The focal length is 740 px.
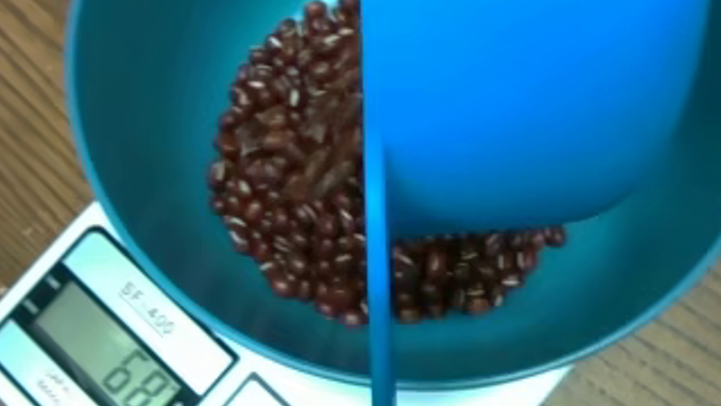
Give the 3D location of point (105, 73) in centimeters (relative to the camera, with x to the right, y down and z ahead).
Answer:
(-6.2, -3.1, 18.7)

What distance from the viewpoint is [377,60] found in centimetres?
10.0

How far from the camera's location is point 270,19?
0.24 m

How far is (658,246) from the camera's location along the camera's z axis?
17.7 centimetres

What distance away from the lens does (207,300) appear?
166 mm

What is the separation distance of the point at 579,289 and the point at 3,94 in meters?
0.23

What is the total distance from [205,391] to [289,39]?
11.4 centimetres

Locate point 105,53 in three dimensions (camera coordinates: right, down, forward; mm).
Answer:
(-62, -36, 188)

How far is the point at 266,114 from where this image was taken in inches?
9.07

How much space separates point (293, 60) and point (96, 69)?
0.07 m

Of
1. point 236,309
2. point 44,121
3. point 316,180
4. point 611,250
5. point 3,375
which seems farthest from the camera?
point 44,121

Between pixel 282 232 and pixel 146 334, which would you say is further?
pixel 146 334

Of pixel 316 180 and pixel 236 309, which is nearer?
pixel 236 309

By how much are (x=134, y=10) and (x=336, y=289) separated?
0.09 metres

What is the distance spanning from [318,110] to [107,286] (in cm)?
9.0

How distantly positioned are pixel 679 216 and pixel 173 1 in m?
0.15

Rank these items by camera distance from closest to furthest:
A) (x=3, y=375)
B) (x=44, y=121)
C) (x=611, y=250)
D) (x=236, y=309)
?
(x=236, y=309) → (x=611, y=250) → (x=3, y=375) → (x=44, y=121)

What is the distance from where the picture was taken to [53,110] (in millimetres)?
287

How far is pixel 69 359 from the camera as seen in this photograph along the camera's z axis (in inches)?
9.45

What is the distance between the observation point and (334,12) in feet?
0.80

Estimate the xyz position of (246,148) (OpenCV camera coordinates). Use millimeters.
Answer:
(-34, -16, 226)

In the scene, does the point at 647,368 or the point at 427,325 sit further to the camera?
the point at 647,368

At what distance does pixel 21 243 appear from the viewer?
0.887 ft
